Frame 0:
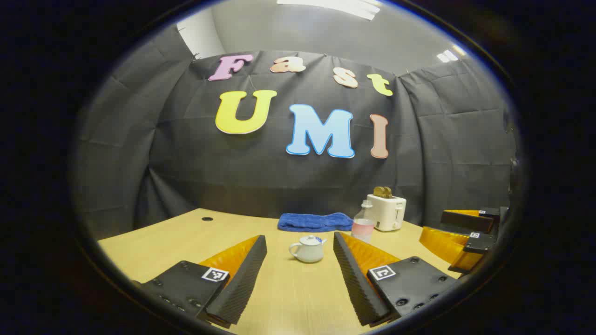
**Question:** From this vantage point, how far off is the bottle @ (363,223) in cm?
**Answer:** It's 36.1 centimeters away.

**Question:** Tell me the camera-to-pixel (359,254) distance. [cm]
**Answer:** Its depth is about 9.7 centimeters.

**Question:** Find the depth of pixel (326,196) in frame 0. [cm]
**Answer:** It's roughly 78.0 centimeters from the lens.

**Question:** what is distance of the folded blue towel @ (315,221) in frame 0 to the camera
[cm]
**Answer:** Somewhere near 65.4 centimeters.

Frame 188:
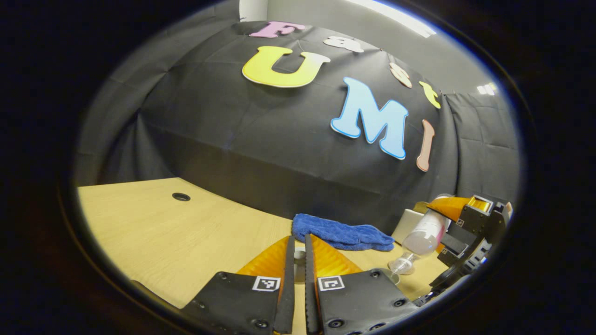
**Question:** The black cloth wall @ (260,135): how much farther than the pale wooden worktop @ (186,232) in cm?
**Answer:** It's 28.2 centimeters deeper.

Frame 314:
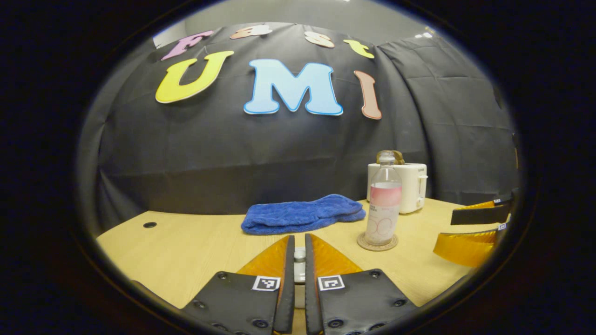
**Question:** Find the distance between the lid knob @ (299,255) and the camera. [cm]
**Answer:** That's 8.6 centimeters.

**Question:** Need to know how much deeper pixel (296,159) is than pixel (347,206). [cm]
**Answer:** My estimate is 8.1 centimeters.

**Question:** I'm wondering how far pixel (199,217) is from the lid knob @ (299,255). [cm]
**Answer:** Roughly 49.1 centimeters in a straight line.

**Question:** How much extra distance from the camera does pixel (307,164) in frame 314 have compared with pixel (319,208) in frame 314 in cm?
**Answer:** Just about 9.2 centimeters.

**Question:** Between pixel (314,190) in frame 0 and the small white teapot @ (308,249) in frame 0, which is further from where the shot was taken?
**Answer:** Pixel (314,190) in frame 0, by depth.

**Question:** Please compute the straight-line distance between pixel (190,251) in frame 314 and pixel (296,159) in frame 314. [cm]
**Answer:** It's about 45.2 centimeters.

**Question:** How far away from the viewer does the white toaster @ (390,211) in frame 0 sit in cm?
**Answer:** About 53.4 centimeters from the camera.

